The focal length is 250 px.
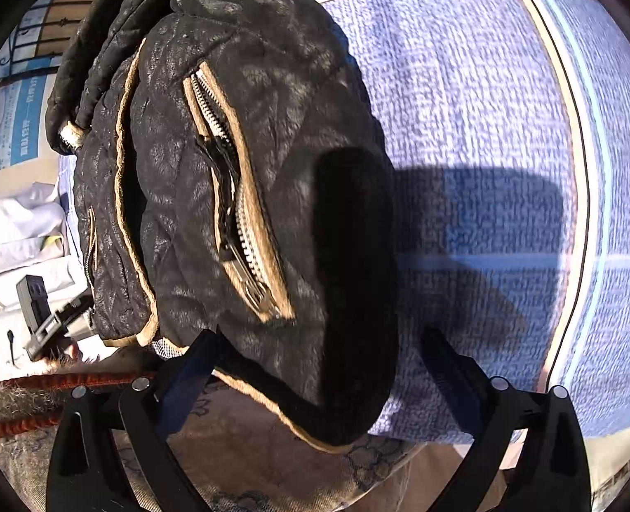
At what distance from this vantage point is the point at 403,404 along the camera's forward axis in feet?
0.363

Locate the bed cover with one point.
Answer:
(504,197)

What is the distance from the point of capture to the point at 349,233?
2.96 inches

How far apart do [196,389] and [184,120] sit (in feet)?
0.383

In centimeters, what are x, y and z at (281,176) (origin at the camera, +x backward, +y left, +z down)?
(-8.0, 1.1, -2.6)

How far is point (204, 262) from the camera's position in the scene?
107 millimetres

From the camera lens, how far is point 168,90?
9.5cm

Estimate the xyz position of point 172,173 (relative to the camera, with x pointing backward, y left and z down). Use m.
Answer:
(-0.107, 0.071, -0.041)

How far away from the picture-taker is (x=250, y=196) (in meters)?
0.085

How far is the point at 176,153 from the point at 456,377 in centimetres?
15.2

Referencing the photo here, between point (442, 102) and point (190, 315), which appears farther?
point (190, 315)

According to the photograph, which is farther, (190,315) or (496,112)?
(190,315)

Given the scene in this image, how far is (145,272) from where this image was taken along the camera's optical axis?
0.146 metres

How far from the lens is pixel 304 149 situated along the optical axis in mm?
75

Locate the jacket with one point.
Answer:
[236,189]

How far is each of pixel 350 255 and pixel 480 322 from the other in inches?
2.55

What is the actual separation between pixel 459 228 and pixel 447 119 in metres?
0.043

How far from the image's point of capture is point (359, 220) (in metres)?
0.075
